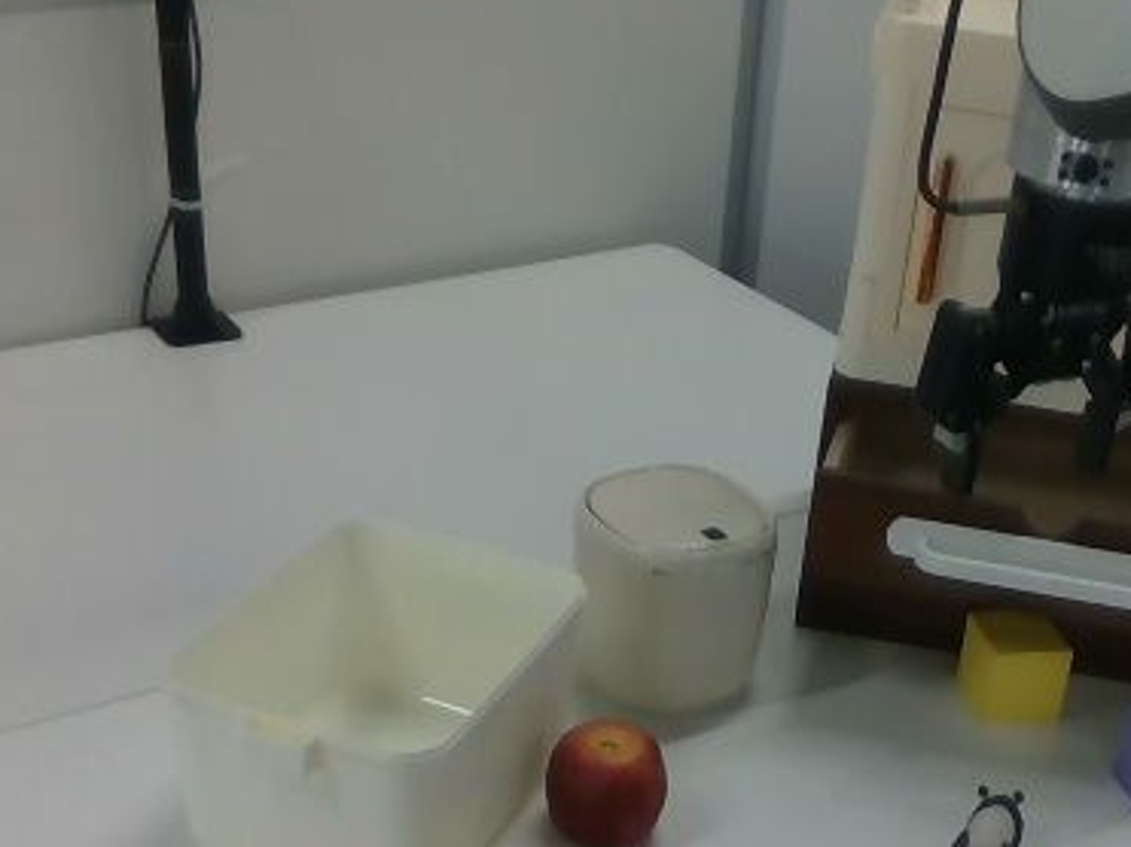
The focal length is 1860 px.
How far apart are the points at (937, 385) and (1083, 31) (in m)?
0.25
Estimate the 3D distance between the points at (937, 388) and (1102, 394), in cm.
10.9
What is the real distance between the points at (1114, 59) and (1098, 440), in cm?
31.2
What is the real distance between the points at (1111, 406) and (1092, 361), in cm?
4.2
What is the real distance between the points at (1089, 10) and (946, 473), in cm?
29.4
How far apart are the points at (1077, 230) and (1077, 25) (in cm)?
17.3
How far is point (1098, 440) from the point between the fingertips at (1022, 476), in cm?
4.8
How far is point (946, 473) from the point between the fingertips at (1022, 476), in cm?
5.7
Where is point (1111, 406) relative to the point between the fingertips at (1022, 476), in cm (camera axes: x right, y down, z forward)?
4.7, -3.7, -0.7
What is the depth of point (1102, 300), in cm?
92.9
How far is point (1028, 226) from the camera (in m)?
0.92
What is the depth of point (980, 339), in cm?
93.8
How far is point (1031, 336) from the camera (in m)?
0.95
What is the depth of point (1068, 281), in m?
0.92
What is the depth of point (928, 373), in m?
0.96
